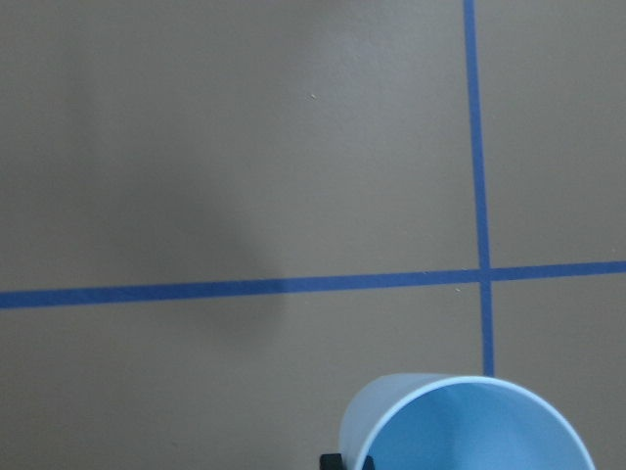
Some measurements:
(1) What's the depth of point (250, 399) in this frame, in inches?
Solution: Close to 11.6 in.
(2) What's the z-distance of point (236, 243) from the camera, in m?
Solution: Depth: 0.295 m.
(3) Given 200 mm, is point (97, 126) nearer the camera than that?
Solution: No
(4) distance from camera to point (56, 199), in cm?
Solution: Close to 26.8 cm.
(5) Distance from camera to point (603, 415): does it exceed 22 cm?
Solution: Yes
